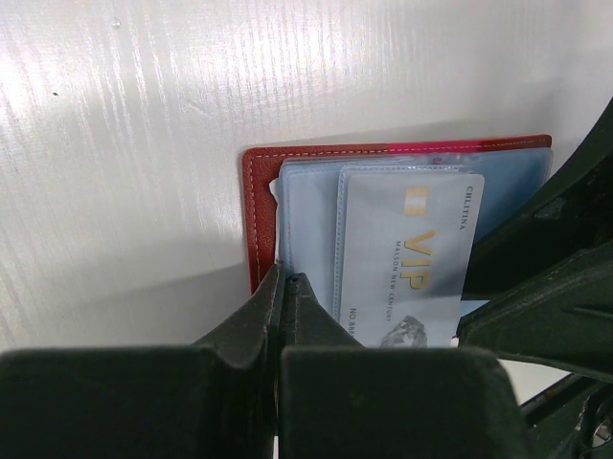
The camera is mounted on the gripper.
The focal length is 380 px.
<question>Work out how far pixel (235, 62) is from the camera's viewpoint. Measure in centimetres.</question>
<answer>I'd say 12.8 centimetres.</answer>
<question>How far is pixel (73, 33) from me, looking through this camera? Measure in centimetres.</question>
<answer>I'd estimate 10.7 centimetres.</answer>
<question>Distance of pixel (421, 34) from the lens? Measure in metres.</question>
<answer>Close to 0.159 metres.</answer>
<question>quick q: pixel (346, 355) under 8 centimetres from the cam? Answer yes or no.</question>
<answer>Yes.</answer>
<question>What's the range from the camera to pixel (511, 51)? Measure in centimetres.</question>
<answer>I'd say 18.4 centimetres.</answer>
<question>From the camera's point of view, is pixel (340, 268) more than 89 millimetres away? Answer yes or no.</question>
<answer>Yes.</answer>
